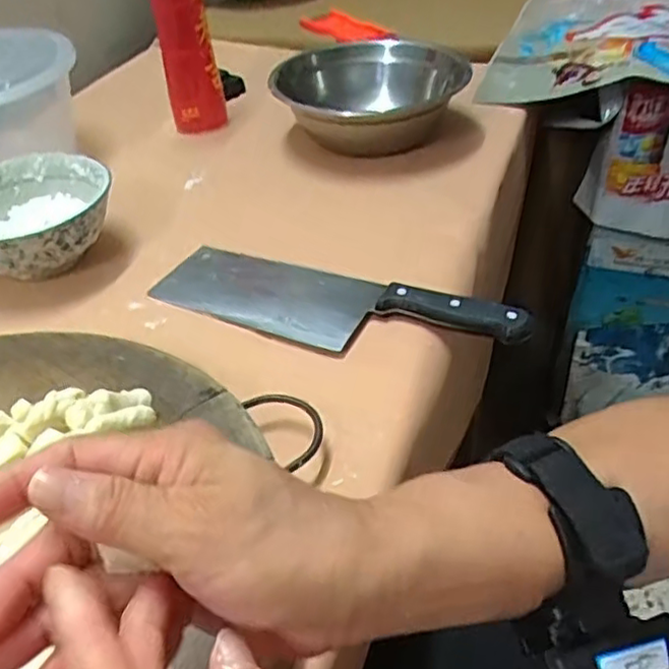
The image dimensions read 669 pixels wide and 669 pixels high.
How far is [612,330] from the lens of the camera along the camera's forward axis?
0.97 meters

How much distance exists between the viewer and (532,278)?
3.781ft

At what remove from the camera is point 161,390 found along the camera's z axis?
40.6 centimetres

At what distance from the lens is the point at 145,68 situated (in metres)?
0.78

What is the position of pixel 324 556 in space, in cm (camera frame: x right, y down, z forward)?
(-0.3, 6.9, 21.0)

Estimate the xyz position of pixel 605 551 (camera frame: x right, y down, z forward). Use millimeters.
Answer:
(95, 76, 237)

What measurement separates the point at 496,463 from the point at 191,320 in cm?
31.4

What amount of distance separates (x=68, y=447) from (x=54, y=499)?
1.9 centimetres

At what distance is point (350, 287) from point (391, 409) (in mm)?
129

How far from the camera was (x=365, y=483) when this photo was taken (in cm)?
39.8

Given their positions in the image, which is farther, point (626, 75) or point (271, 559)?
point (626, 75)

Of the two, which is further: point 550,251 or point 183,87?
point 550,251

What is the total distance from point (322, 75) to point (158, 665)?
26.46 inches

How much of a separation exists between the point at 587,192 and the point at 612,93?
143mm

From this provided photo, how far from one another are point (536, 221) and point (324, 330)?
64.5cm

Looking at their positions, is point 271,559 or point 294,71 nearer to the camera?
point 271,559

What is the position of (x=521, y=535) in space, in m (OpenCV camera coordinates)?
(0.067, 0.072, 0.243)

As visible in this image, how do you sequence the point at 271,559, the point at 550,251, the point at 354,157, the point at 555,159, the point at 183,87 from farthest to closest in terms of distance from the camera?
the point at 550,251, the point at 555,159, the point at 183,87, the point at 354,157, the point at 271,559

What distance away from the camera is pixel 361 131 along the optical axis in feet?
2.17

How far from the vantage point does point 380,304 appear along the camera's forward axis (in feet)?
1.64

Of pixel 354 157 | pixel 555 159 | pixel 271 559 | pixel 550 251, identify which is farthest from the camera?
pixel 550 251

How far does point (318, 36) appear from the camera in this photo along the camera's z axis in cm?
97.0

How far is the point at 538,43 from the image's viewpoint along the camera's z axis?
900 millimetres
